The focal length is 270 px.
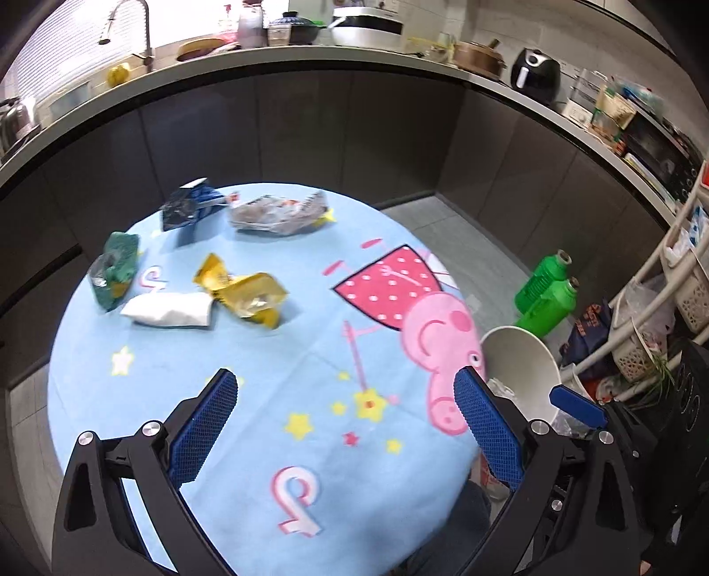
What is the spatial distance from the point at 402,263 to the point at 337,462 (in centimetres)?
24.0

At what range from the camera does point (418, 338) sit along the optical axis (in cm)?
27.4

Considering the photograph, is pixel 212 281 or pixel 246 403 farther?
pixel 212 281

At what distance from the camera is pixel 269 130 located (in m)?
0.712

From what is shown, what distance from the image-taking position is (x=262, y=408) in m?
0.219

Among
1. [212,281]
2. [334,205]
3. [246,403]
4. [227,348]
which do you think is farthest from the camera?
[334,205]

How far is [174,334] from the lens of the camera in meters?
0.249

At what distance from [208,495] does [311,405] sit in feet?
0.424

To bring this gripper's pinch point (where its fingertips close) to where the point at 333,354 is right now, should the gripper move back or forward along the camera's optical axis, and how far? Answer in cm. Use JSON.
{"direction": "forward", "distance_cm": 12.7}

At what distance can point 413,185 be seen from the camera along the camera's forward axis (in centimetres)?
135.5

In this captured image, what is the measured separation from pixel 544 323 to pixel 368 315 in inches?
34.27

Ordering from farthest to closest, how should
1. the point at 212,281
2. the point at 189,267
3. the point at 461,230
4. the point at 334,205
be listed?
1. the point at 461,230
2. the point at 334,205
3. the point at 189,267
4. the point at 212,281

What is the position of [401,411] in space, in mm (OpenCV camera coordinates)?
(48, 102, 228)

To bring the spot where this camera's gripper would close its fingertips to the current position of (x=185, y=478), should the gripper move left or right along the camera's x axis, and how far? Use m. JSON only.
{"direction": "left", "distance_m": 0.050}

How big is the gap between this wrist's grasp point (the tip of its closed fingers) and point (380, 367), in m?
0.131

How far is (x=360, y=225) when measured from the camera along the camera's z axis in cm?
37.3

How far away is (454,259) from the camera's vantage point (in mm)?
1193

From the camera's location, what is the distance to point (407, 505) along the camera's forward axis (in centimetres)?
17.6

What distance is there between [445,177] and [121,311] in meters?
1.582

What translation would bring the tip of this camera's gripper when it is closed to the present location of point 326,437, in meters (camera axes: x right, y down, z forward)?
(-0.018, 0.084, 0.080)

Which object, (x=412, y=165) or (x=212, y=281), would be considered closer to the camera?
(x=212, y=281)

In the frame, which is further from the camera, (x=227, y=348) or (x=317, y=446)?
(x=227, y=348)

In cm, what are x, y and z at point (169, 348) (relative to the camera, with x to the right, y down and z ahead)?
(-18.9, 5.3, 24.0)

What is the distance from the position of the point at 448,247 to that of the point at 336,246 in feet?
3.413

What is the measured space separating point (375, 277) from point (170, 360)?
0.813 ft

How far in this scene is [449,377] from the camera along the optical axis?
25.0 centimetres

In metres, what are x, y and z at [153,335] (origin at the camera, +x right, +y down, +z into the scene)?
(-0.215, 0.042, 0.244)
